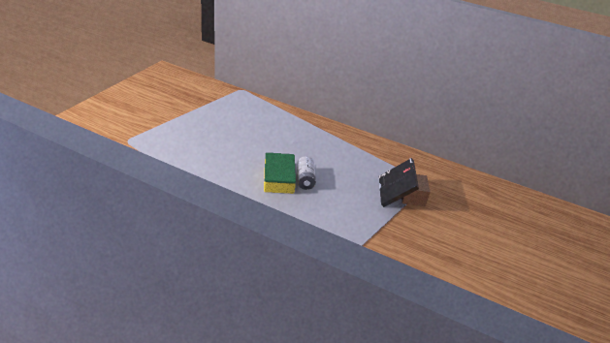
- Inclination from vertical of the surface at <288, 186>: 2 degrees
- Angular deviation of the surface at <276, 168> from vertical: 90 degrees
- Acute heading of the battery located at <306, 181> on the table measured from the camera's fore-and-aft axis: 7 degrees
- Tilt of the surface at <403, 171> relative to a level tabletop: 44 degrees
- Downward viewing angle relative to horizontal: 37 degrees
